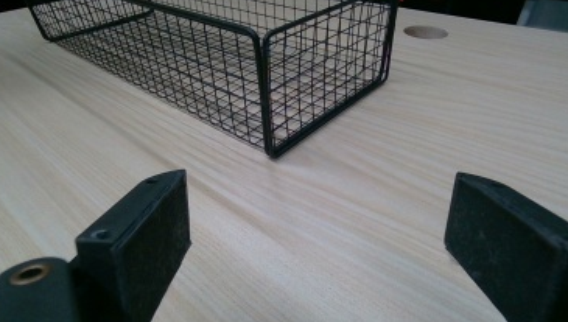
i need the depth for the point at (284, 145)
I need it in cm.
Approx. 22.0 cm
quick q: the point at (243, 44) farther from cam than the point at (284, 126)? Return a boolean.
True
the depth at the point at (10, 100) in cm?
Approx. 28.7 cm
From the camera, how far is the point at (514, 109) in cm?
Approx. 25.5 cm
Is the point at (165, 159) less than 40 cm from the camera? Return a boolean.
True
